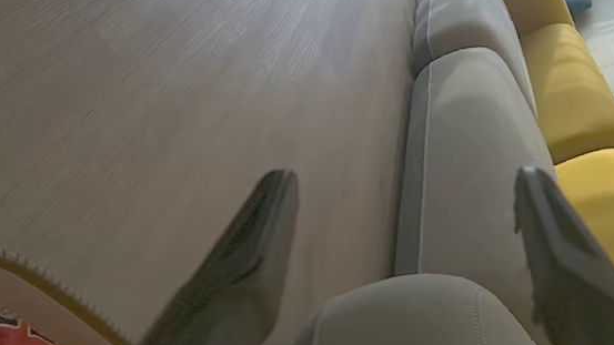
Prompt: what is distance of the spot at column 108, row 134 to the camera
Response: 72.8 cm.

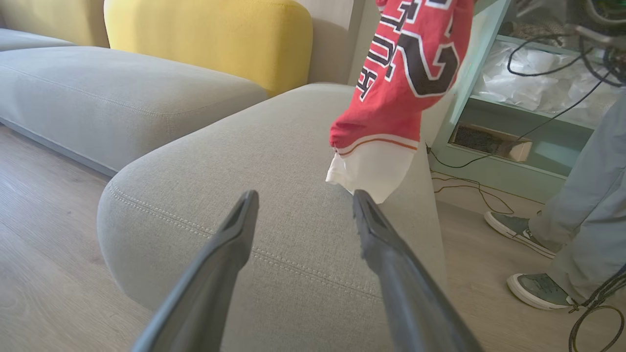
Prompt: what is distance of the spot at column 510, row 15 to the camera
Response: 94.5 cm.

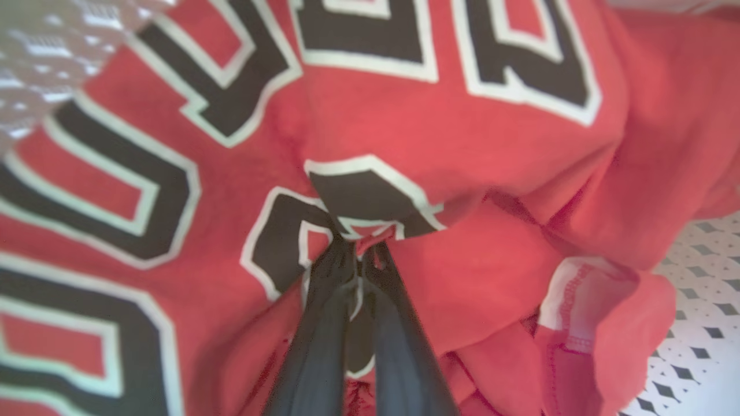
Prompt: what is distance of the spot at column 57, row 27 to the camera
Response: 13.0 cm.

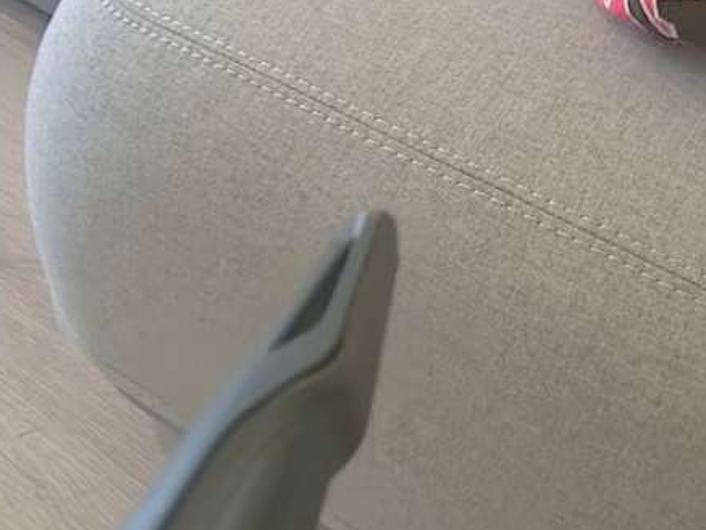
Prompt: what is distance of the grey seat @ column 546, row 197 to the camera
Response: 27.9 cm.

